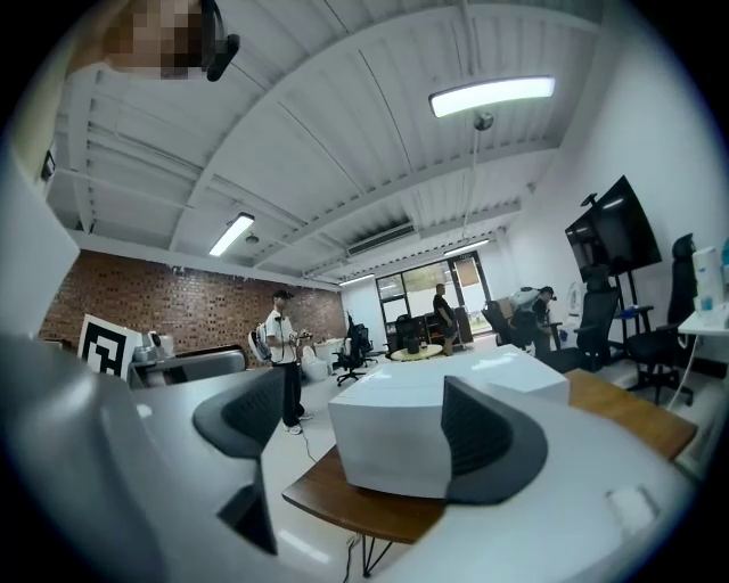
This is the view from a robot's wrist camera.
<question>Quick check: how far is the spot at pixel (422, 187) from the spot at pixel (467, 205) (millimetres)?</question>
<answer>1256 millimetres</answer>
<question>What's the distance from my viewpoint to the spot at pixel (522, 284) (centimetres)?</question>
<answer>309.0 centimetres</answer>
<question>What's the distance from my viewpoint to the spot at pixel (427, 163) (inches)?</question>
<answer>80.6 inches</answer>
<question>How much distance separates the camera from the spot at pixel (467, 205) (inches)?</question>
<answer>113.5 inches</answer>
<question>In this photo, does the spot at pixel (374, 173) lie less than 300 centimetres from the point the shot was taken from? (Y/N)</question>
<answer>Y</answer>
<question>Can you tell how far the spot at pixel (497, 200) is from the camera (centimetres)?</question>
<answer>282.7 centimetres</answer>
